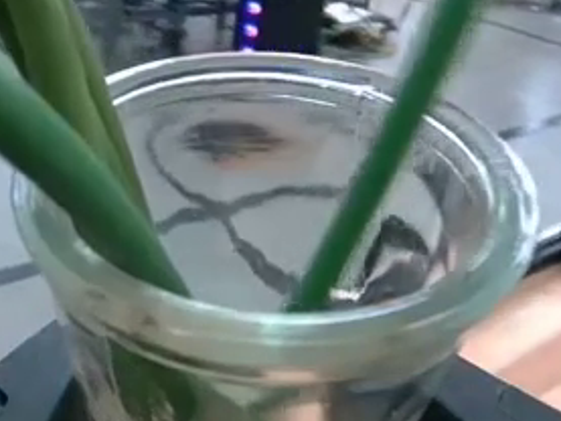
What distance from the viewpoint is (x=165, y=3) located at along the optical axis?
138.11 inches

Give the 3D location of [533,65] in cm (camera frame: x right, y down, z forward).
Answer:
(153.4, -89.3, 434.8)

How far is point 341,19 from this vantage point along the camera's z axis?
4.189 metres

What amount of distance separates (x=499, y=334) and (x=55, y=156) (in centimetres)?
58.6

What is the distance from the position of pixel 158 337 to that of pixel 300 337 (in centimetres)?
1.2

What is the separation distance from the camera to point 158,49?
3.517 meters

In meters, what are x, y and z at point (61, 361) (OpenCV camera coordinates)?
(-0.027, 0.019, 0.077)

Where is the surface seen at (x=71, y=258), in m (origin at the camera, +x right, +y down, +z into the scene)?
(-0.018, 0.004, 0.056)

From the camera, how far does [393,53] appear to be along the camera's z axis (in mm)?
4142

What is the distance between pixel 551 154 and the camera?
3.194m

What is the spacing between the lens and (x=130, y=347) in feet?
0.183

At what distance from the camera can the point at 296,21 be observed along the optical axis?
3.439 meters

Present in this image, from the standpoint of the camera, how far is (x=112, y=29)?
3209 mm

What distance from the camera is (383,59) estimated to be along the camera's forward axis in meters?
4.068

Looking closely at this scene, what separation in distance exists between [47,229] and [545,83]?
4.342 metres
